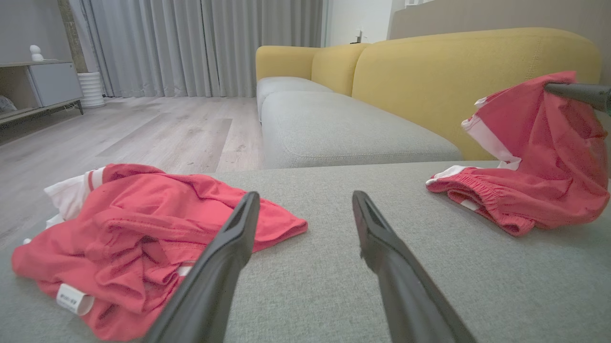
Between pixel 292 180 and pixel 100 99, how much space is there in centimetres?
319.1

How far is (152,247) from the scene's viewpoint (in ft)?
0.62

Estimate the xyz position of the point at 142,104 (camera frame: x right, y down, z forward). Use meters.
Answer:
(-1.903, -0.905, 2.660)

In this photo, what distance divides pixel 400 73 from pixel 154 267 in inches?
46.30

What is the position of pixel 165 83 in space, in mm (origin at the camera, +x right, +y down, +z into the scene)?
(-1914, -1358, 3133)

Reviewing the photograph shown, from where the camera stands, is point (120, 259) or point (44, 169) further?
point (44, 169)

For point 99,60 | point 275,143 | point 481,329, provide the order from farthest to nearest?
point 99,60 > point 275,143 > point 481,329

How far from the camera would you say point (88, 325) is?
159mm

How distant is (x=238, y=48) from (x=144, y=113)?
5.195ft

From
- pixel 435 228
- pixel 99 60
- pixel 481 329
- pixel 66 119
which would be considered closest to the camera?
pixel 481 329

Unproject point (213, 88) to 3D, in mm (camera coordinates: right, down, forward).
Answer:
(-1322, -1341, 3301)

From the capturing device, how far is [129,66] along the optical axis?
2.95 m

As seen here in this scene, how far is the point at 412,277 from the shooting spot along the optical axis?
65mm

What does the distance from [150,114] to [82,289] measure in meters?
2.64

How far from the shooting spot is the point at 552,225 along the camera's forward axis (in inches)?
9.68

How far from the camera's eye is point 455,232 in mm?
255

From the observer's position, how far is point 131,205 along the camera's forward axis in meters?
0.21

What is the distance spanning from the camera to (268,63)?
254.6cm

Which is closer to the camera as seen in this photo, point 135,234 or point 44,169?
point 135,234

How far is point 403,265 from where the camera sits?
6.9cm

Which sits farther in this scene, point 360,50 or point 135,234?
point 360,50

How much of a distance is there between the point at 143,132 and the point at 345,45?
1.70 meters

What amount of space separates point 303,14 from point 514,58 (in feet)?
10.74
